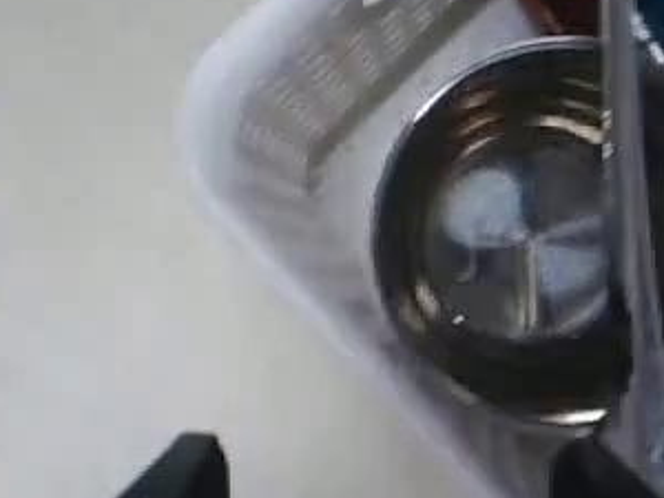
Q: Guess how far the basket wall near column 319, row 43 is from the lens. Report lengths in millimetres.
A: 212
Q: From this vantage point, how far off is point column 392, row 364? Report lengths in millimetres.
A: 180
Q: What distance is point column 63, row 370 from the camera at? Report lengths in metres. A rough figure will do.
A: 0.27
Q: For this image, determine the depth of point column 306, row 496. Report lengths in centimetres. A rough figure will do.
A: 27
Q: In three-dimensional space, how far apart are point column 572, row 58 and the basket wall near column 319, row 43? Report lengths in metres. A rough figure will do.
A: 0.05
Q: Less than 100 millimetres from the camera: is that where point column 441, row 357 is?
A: No
